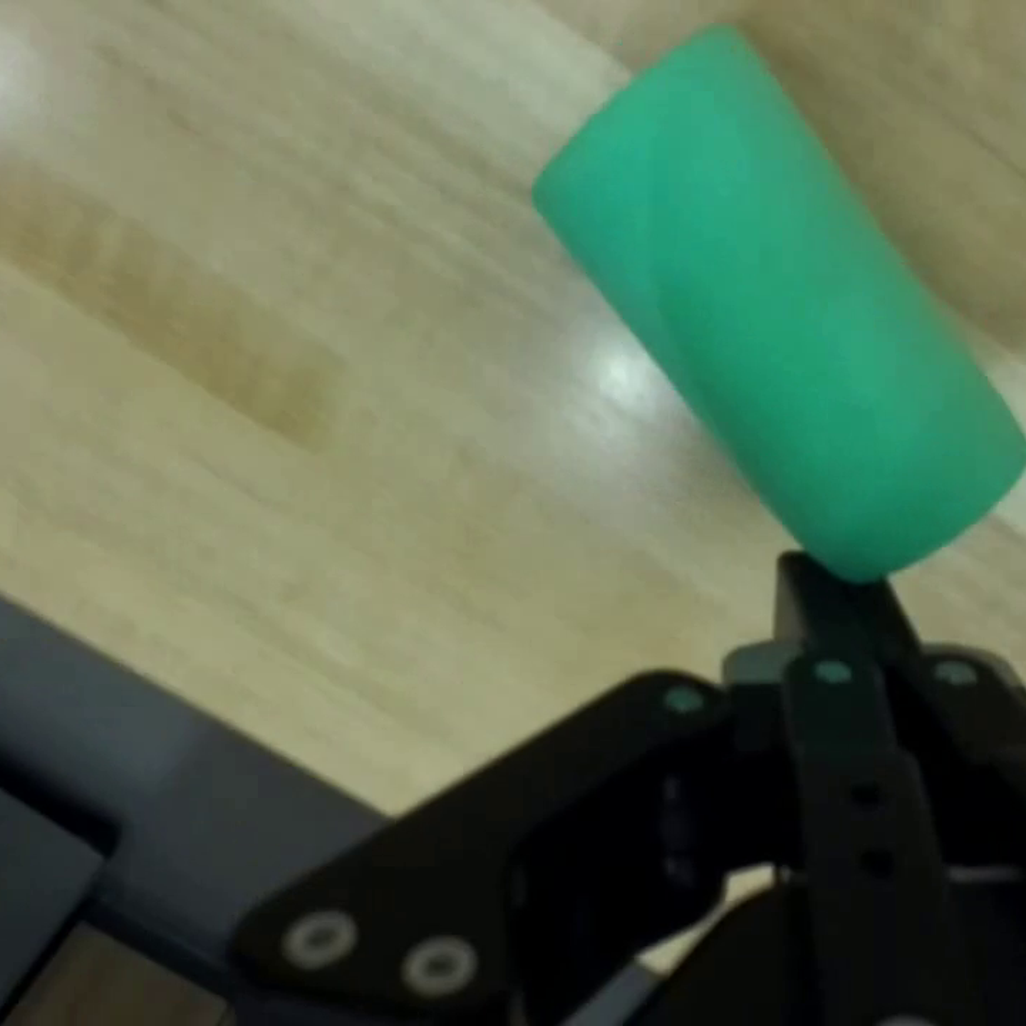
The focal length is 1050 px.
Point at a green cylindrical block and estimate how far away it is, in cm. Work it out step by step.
Pixel: (698, 204)
Endpoints: (618, 92), (949, 539)
Apparent size = √((949 - 618)² + (539 - 92)²) = 556 px
Physical size ≈ 7.5 cm
Distance from the camera = focal length × physical size / apparent size = 1050 × 7.5 / 556 = 14.2 cm
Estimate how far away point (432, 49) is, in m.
0.177
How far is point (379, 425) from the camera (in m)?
0.222
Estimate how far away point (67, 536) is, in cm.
25.7
